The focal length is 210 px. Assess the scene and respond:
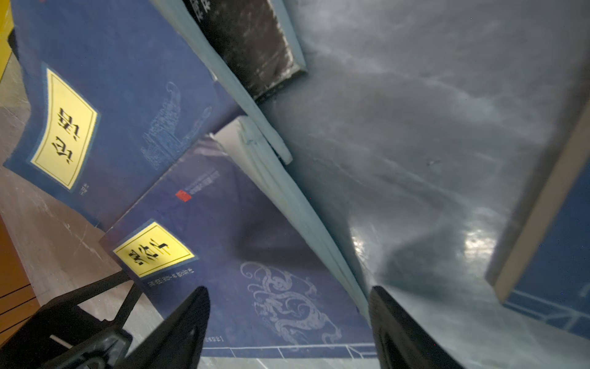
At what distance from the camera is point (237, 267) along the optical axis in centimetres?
11.5

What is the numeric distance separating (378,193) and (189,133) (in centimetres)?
9.5

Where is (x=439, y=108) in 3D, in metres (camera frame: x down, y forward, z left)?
(-0.025, 0.078, -0.057)

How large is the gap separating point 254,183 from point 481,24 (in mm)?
92

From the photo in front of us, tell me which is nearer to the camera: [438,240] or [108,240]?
[438,240]

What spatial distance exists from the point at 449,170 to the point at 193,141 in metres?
0.115

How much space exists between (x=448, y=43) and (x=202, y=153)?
9.6cm

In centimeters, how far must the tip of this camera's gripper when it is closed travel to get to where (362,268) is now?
4.2

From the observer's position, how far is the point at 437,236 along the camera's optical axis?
87mm

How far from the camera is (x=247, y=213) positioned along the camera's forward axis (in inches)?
3.48

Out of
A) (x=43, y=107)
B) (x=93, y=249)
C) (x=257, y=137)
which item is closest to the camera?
(x=257, y=137)

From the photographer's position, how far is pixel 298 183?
11.1 centimetres

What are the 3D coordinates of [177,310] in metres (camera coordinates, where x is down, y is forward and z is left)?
(0.046, 0.078, 0.041)

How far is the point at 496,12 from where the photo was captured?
66 mm

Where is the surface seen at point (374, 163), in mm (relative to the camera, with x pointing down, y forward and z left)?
(-7, 92, -39)

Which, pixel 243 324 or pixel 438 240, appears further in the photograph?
pixel 243 324

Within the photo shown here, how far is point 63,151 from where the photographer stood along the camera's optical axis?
0.150m

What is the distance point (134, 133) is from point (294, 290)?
0.397 ft

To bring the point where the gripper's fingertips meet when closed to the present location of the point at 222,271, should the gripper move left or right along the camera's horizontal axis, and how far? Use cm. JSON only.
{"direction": "left", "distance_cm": 3.8}

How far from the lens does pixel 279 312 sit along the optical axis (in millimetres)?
122

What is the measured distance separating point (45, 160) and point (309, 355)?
0.230 meters

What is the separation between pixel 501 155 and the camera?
0.073 metres

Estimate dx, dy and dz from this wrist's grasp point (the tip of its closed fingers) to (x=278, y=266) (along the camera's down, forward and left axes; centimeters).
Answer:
(-1.0, 0.8, 0.4)

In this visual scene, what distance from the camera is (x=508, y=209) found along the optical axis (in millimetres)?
75

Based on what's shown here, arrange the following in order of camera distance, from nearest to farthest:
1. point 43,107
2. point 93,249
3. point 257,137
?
point 257,137, point 43,107, point 93,249

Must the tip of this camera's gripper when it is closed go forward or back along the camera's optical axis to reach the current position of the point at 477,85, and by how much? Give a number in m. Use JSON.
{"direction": "back", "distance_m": 0.023}
